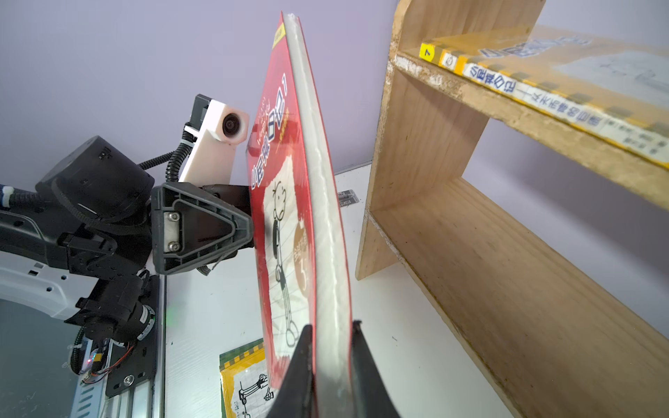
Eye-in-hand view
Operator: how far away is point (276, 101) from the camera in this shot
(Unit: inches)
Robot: Approximately 6.0 in.
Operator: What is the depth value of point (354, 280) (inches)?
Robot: Point (354, 280) sits about 20.7 in away.
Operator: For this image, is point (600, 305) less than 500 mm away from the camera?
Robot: Yes
